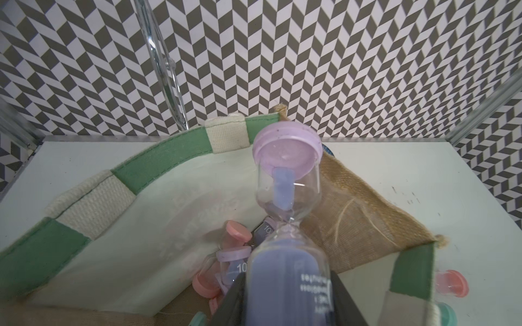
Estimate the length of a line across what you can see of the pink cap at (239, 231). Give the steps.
True size: about 4.3 cm
Opposite edges: (226, 224), (251, 238)
Apparent size = sqrt((251 - 226)^2 + (238 - 224)^2) = 29 px
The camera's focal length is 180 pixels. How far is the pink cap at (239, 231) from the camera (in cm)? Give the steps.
Distance = focal length * true size / apparent size = 180 * 4.3 / 29 = 26.7 cm
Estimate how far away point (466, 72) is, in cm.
45.9
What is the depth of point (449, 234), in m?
0.425
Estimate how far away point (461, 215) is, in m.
0.460
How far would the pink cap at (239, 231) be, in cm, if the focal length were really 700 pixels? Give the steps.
Distance = focal length * true size / apparent size = 700 * 4.3 / 29 = 103.8 cm
